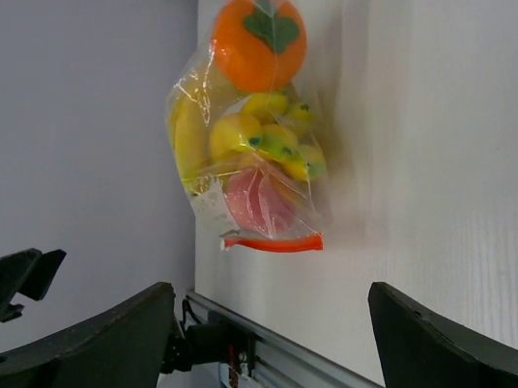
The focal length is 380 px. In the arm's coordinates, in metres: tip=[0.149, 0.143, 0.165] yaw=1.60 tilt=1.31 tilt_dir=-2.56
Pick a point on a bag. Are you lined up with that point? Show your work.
Bag: pixel (243, 118)
Going straight down, the gripper lands at: (508, 281)
Offset right in the image ≈ -0.154 m
Offset up in the image ≈ 0.135 m
Image right, in the arm's axes = (cos(yaw), sin(yaw)) = (cos(1.60), sin(1.60)) = (-0.029, 1.000)
Image up, in the arm's axes = (-sin(yaw), cos(yaw)) = (-1.000, -0.029)
Move = offset right × image right + offset up × image up = -0.154 × (-0.029, 1.000) + 0.135 × (-1.000, -0.029) = (-0.131, -0.158) m
Target = tip + move = (0.149, 0.143) + (-0.131, -0.158) = (0.018, -0.015) m
Distance to move = √((-0.131)² + (-0.158)²) = 0.205 m
Lined up (within 0.02 m)? 0.205 ≥ 0.02, so no
